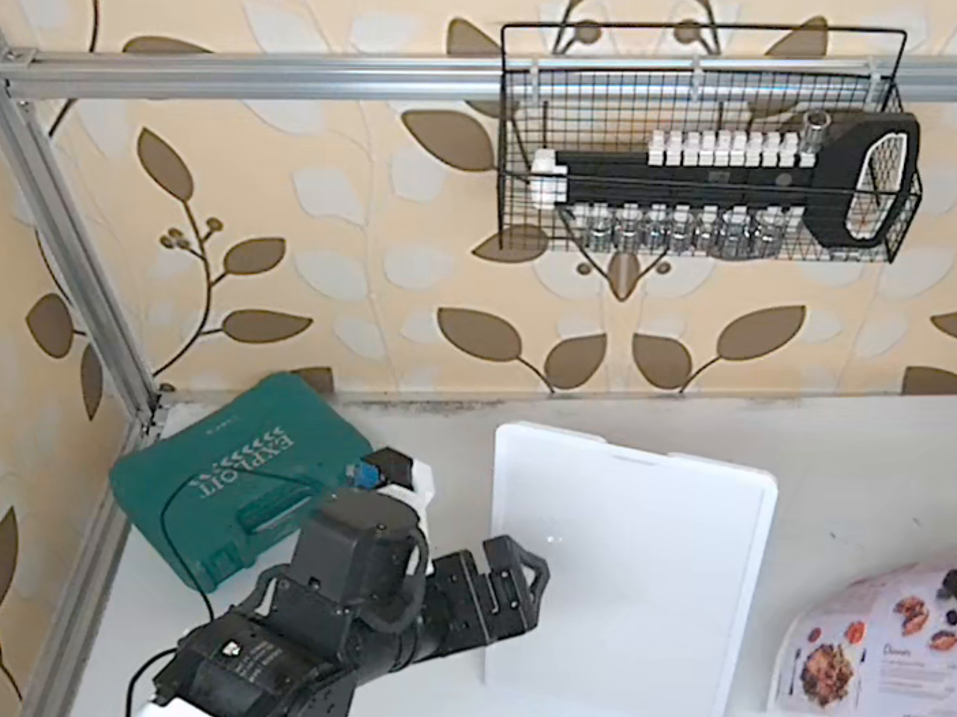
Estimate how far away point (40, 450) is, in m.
1.061
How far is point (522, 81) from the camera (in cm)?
92.2
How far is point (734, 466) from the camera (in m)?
0.773
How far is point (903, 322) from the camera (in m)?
1.185
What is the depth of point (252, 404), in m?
1.178
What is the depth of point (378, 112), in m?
0.974
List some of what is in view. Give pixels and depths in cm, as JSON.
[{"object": "aluminium frame crossbar", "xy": [8, 75], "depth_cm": 93.0}, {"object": "black socket holder set", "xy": [845, 180], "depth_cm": 85.6}]
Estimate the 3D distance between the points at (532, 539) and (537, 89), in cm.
41.6
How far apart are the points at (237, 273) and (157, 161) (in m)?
0.148
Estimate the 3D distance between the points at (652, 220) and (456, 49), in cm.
24.7
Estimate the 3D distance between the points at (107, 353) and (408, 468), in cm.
66.9
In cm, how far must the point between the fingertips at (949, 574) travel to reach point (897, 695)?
10.8
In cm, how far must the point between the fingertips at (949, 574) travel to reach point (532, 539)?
35.9
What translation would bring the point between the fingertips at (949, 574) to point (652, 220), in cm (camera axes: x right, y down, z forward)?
-23.6, -30.9, 7.1
